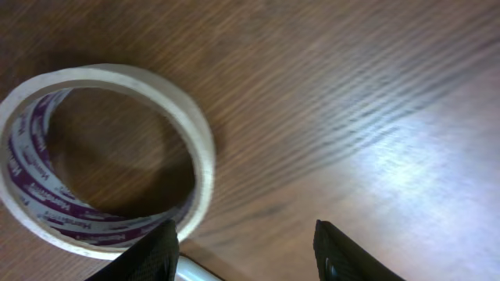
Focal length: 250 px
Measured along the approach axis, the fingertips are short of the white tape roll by two centimetres.
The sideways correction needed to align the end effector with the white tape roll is eight centimetres left.
